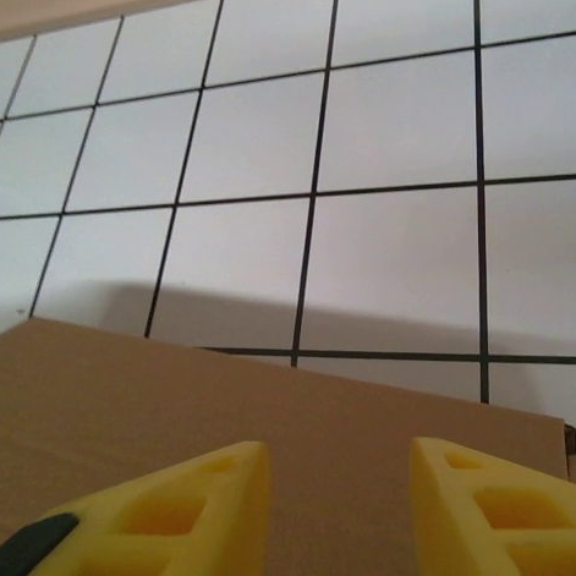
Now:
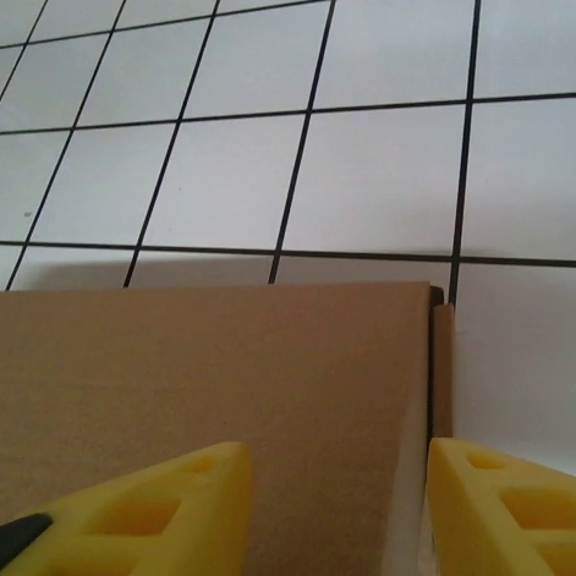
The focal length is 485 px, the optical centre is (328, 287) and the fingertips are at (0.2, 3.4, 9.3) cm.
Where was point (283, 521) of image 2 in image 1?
out of view
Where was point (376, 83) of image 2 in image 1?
[381, 163]
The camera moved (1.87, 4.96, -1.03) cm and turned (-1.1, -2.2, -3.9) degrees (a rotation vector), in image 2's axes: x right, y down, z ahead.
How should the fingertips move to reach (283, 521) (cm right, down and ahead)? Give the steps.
Match in image 1: out of view, so can't triangulate
Depth by eye ≈ 13.9 cm
Right of the camera = (x − centre x) × depth ÷ focal length = (283 − 328) × 13.9 ÷ 485 = -1.3 cm
Down from the camera = (y − centre y) × depth ÷ focal length = (521 − 287) × 13.9 ÷ 485 = 6.7 cm
Offset = (right, down, depth) − fingertips = (-1.3, 6.7, 13.9) − (0.2, 3.4, 9.3) = (-1.5, 3.3, 4.6) cm
Would closing now pinch that exact spot? no
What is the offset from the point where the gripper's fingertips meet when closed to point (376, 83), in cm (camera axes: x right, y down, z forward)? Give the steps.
Match in image 1: (381, 163)
Lens distortion: small
With the camera's turn undone = (381, 163) rotated by (1.1, 2.2, 3.9) degrees = (409, 157)
Shift in y = 157 − 83 = 74 px
Pixels from centre = 157 − 287 = -130 px
Depth = (focal length × move down − pixels from centre × move ahead) ÷ shift = (485 × 4.96 − (-130) × (-1.03)) ÷ 74 = (2405.6 − 133.9) ÷ 74 = 2271.7 ÷ 74 = 30.7 cm
Right of the camera = (x − centre x) × depth ÷ focal length = (376 − 328) × 30.7 ÷ 485 = 3.0 cm
Down from the camera = (y − centre y) × depth ÷ focal length = (83 − 287) × 30.7 ÷ 485 = -12.9 cm
Offset = (right, down, depth) − fingertips = (3.0, -12.9, 30.7) − (0.2, 3.4, 9.3) = (2.8, -16.3, 21.4) cm
Would closing now pinch that exact spot? no
